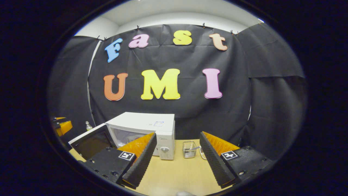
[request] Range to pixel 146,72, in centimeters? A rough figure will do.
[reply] 72 cm
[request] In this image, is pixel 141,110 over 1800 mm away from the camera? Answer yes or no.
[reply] no
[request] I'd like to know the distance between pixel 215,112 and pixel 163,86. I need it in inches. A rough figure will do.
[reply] 21 in
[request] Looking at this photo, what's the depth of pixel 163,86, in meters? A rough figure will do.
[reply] 0.72 m
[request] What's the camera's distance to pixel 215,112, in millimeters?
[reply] 684 mm
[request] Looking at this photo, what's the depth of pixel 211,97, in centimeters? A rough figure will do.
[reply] 68 cm
